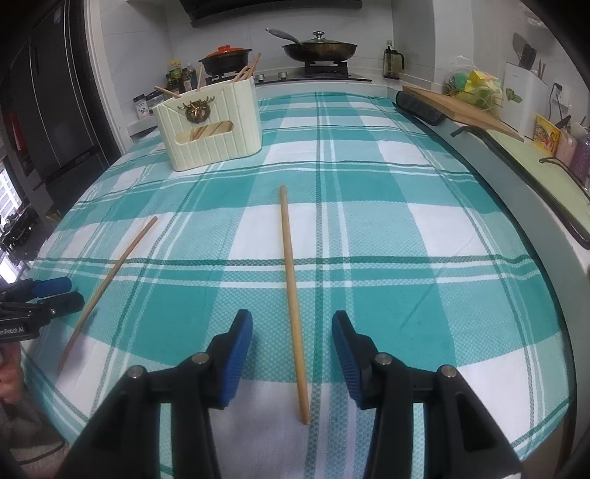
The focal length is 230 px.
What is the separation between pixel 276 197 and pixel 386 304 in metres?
0.161

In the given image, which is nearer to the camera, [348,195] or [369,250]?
[369,250]

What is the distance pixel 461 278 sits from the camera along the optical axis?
0.493 feet

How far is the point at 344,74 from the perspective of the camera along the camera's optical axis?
68.1 centimetres

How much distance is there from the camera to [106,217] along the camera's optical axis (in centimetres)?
27.7

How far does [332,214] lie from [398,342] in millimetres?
133

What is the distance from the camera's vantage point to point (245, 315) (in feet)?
0.380

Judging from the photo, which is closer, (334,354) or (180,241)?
(334,354)

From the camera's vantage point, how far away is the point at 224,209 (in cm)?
24.0

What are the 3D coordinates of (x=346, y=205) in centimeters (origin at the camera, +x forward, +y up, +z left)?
(22.3, 5.1, -5.7)

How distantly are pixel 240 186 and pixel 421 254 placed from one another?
0.215 meters

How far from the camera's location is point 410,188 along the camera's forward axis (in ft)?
0.771

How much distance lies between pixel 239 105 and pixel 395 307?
0.309 metres

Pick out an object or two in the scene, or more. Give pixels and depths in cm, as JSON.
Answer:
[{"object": "cream utensil holder", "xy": [212, 127], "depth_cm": 28.2}]

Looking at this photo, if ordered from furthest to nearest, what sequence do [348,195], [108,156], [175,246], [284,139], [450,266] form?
1. [108,156]
2. [284,139]
3. [348,195]
4. [175,246]
5. [450,266]

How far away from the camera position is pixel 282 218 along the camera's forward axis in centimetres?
21.7

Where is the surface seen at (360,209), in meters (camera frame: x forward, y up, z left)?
(0.216, 0.046, -0.069)

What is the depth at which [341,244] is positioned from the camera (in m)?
0.189
